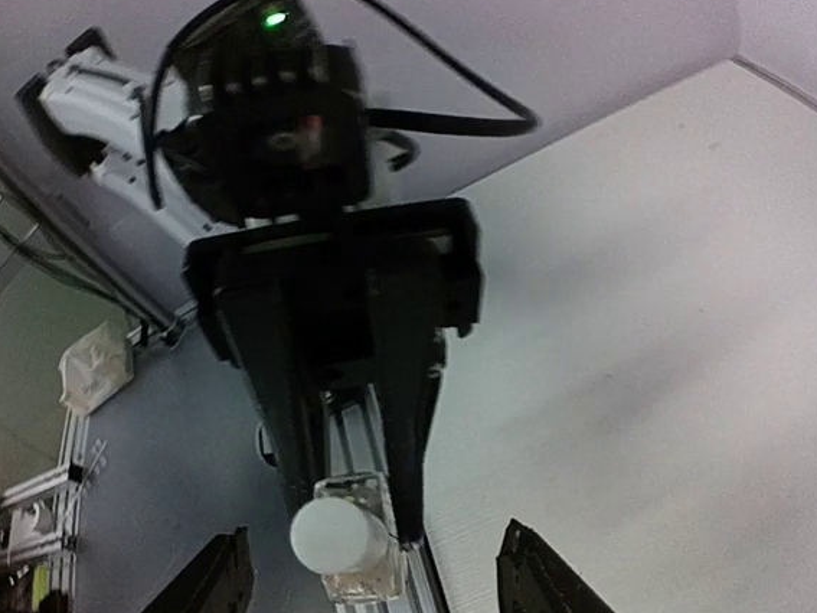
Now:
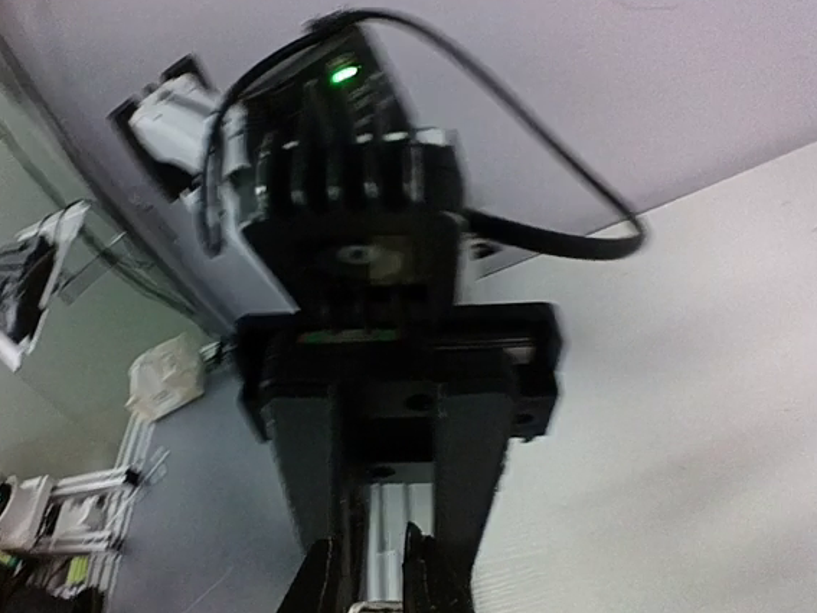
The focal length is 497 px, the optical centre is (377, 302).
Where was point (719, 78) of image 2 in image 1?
[607, 15]
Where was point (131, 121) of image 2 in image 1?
[41, 97]
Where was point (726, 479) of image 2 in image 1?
[653, 381]
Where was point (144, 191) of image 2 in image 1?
[54, 175]
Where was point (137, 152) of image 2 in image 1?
[46, 131]
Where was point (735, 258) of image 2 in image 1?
[636, 180]
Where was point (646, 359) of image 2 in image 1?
[559, 281]
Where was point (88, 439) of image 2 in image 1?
[28, 453]
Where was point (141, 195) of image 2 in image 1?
[52, 182]
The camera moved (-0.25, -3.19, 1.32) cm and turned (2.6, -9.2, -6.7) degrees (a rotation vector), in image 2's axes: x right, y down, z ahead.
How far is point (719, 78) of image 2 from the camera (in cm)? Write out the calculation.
Match in image 1: (607, 15)
Lens distortion: too large to triangulate
Estimated depth: about 48.9 cm
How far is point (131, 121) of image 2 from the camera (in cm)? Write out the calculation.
Match in image 1: (41, 97)
Lens distortion: too large to triangulate
Estimated depth: about 37.2 cm
